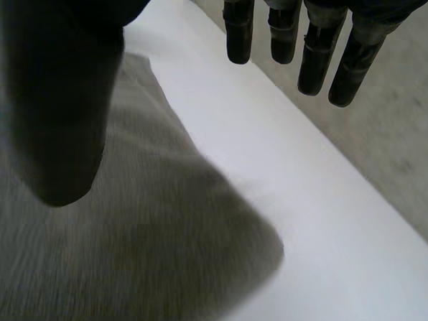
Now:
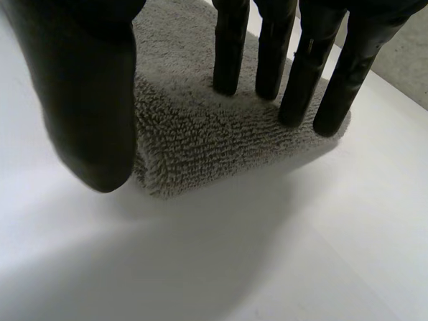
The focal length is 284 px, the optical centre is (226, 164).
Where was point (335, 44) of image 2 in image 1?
[307, 117]
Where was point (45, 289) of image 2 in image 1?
out of view
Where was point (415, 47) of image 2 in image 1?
[378, 136]
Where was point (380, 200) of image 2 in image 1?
out of view
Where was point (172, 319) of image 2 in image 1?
out of view
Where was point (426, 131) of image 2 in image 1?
[374, 232]
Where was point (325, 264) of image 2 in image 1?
out of view
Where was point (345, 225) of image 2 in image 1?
out of view
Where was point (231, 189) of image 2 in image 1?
out of view
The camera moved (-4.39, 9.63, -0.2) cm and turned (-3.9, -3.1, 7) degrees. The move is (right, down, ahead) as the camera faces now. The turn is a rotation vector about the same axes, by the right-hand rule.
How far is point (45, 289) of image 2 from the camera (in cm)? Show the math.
In image 1: out of view, so can't triangulate
Depth ~ 9.6 cm
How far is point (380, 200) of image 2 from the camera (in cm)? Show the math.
In image 1: out of view, so can't triangulate
Depth ~ 22.4 cm
